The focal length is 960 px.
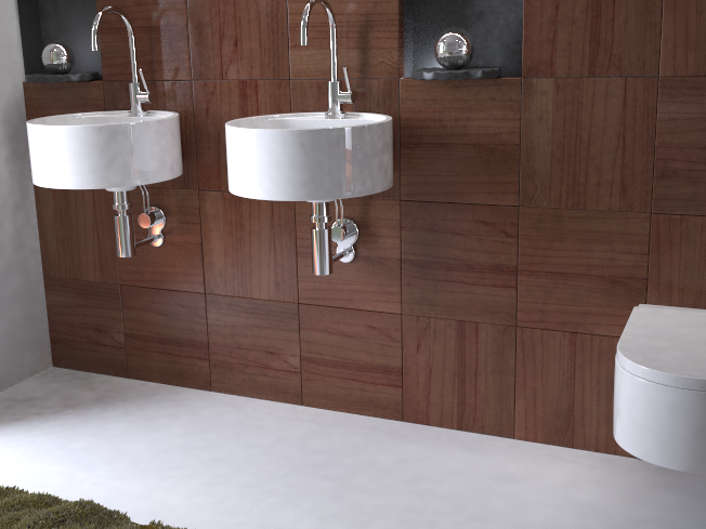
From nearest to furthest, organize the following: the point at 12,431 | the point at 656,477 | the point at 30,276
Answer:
the point at 656,477
the point at 12,431
the point at 30,276

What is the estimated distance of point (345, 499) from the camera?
7.50 feet

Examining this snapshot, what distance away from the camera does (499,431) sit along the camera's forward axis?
8.55ft

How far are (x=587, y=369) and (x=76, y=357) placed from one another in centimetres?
166

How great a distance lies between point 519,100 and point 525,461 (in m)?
0.91

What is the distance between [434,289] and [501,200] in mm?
307

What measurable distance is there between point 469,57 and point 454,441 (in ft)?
3.30

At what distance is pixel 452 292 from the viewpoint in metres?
2.57

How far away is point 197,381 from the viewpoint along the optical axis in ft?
9.76

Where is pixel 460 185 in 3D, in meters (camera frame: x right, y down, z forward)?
(0.28, -0.20, 2.49)

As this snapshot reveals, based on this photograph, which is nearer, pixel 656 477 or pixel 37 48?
pixel 656 477

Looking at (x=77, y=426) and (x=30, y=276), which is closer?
(x=77, y=426)

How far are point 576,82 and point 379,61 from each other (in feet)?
1.66

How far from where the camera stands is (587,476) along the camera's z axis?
2384 millimetres

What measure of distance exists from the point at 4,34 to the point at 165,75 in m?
0.56

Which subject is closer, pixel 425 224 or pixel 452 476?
pixel 452 476

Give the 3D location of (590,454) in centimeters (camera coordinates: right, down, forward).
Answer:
(61, 49, 250)

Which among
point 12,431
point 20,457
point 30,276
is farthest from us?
point 30,276

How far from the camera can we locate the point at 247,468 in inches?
96.3

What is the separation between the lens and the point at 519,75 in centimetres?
248

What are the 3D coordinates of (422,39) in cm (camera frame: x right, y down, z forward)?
(18, -60, 255)

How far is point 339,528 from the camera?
2154 mm

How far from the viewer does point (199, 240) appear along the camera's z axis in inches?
112
